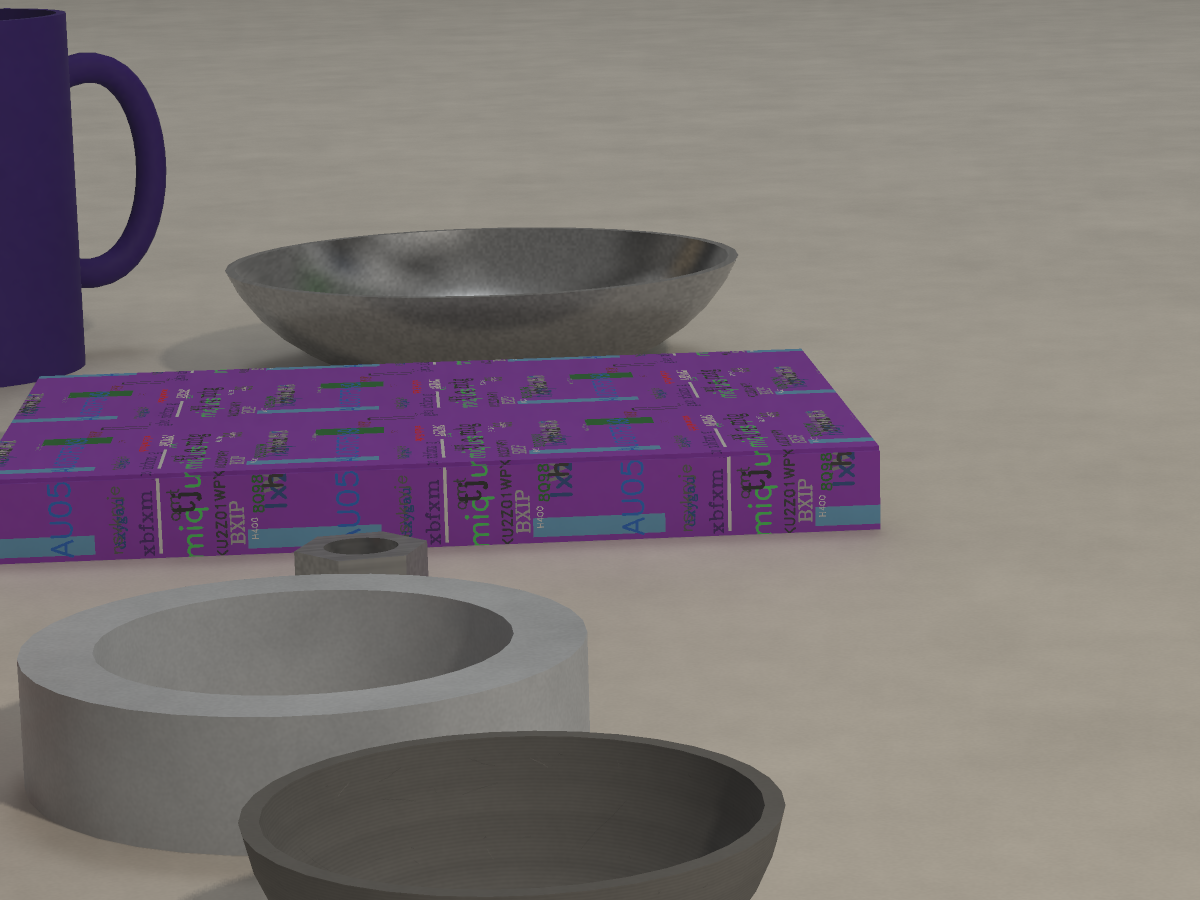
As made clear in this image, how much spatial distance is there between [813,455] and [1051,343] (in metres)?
0.283

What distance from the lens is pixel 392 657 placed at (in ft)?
2.038

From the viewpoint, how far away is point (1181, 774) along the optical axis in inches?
22.44

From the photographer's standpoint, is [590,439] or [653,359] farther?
[653,359]

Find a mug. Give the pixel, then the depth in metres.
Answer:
[49,193], 1.005 metres

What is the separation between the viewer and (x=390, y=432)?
80.0 centimetres

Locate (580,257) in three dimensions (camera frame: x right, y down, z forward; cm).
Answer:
(-0.6, -6.4, 106.6)

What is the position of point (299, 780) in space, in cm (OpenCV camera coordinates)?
(-4.6, 5.0, 48.9)

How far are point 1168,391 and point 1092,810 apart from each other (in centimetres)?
40.6

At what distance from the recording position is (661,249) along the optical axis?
1.048 m

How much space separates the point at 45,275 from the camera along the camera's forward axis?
100.6cm

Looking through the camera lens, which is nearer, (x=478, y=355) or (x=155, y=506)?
(x=155, y=506)

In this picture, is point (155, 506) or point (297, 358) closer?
point (155, 506)

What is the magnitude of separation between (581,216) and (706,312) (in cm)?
28.5

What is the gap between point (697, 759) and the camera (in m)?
0.495

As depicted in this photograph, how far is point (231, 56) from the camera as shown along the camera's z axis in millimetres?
2410

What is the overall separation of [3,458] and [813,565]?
20.0 cm

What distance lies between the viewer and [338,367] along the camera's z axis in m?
0.898
